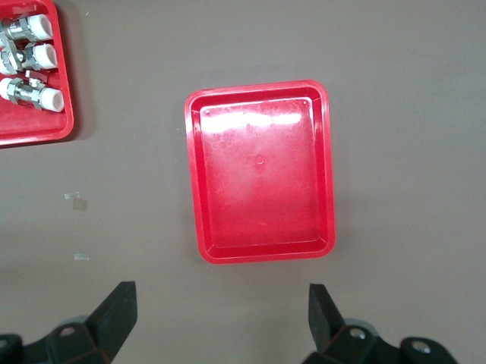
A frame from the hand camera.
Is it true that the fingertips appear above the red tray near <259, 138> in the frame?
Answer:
No.
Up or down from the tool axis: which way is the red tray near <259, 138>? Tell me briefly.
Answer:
Shift up.
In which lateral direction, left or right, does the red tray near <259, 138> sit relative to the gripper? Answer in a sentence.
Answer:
Relative to my fingers, the red tray near <259, 138> is on my right.
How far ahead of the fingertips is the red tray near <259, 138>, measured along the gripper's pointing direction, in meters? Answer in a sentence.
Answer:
Moving straight along its axis, the tool tip reaches the level of the red tray near <259, 138> after 0.419m.
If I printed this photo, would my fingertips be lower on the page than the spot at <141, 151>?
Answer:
Yes.
